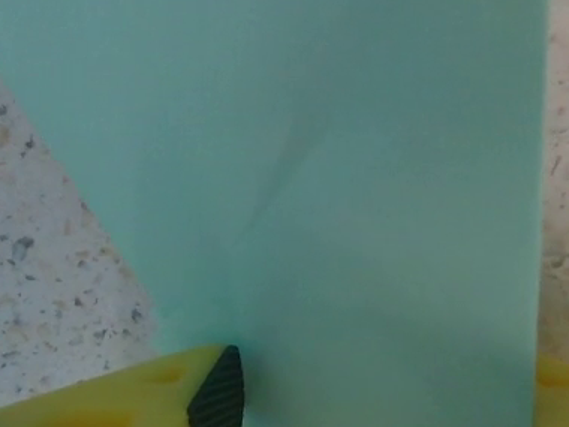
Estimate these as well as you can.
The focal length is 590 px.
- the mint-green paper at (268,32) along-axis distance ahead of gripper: 2.8 cm.
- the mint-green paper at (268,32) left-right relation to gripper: Left.
